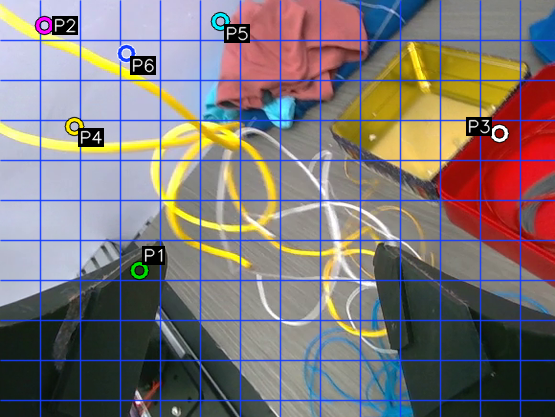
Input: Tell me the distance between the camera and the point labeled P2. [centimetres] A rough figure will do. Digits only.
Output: 54
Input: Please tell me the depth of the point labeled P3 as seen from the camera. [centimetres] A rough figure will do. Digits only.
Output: 40
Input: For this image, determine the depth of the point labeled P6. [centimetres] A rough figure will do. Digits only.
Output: 63
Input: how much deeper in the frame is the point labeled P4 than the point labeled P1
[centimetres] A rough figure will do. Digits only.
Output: 50
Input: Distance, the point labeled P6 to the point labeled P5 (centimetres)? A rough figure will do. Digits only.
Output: 19
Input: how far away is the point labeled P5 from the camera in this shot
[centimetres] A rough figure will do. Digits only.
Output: 70
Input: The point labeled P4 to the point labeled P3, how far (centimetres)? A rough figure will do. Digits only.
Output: 62
